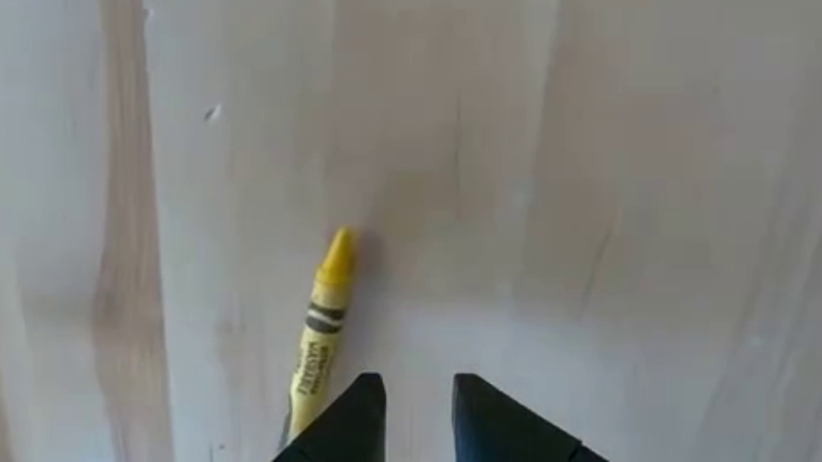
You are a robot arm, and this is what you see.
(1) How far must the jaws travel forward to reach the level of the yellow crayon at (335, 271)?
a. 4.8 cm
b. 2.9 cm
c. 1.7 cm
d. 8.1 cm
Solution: b
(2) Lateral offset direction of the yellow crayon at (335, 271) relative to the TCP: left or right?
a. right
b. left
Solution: b
